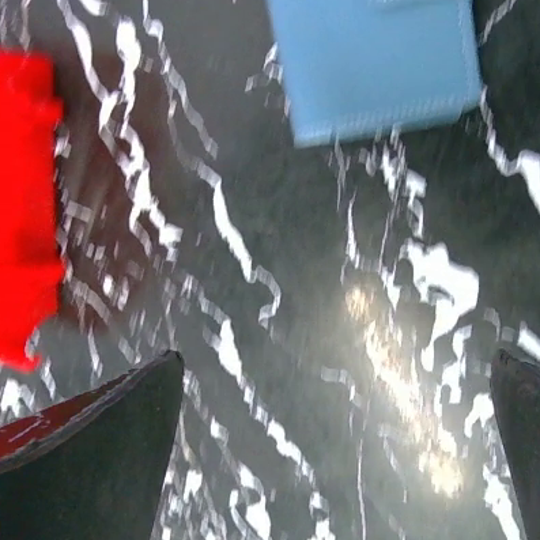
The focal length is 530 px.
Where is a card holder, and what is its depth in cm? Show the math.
Position in the image: (376, 41)
Edges: (279, 56), (476, 47)
Size in the image = sqrt((476 - 279)**2 + (56 - 47)**2) = 197 px
Real size ~ 7.9 cm
Depth = focal length * real size / size in the image = 530 * 7.9 / 197 = 21.3 cm
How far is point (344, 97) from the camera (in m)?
0.213
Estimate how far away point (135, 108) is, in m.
0.270
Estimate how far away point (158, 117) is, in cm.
26.6
